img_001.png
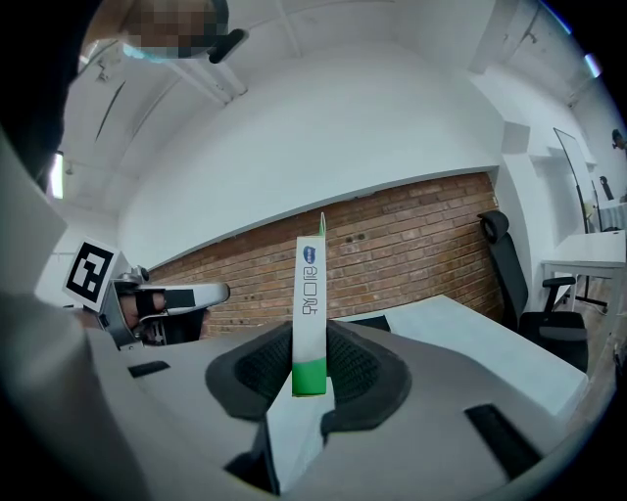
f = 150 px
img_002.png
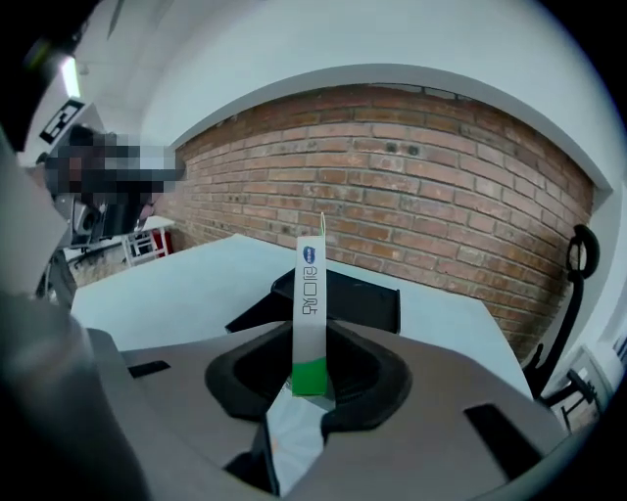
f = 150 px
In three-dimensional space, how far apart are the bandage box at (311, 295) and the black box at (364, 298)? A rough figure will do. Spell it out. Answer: twenty-two centimetres
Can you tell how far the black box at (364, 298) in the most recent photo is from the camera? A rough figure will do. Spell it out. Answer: twenty-eight centimetres
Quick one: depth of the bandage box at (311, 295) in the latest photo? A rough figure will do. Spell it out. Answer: ten centimetres
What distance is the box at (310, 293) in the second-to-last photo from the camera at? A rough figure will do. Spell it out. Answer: ten centimetres
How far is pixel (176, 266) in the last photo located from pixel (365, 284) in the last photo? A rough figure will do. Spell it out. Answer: sixty centimetres
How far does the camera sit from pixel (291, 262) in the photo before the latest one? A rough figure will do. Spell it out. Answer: ninety centimetres
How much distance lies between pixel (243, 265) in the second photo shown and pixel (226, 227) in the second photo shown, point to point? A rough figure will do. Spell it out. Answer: forty-nine centimetres
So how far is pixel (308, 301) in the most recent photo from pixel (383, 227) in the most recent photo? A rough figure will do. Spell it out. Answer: forty-six centimetres
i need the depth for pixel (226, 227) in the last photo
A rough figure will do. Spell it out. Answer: eighty-three centimetres
